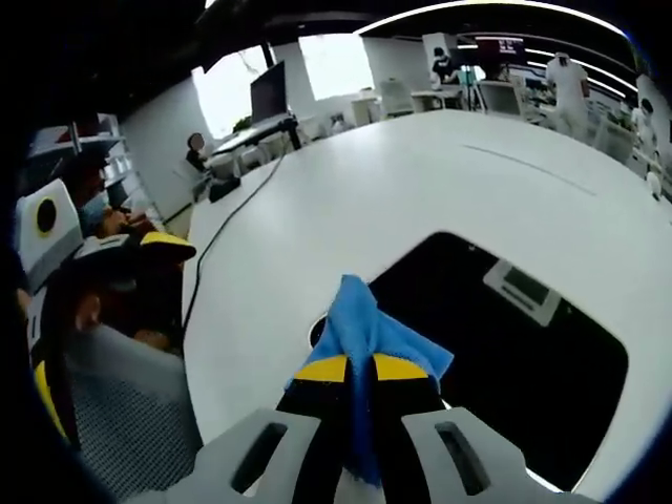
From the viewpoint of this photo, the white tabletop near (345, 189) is 32.2 centimeters away.
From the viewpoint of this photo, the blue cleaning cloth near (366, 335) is 11.5 centimeters away.
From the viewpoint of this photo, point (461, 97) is 275.7 centimeters away.
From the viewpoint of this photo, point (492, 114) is 135.2 centimeters away.
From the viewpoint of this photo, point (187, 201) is 353.6 centimeters away.
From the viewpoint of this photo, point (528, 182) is 24.7 centimeters away.
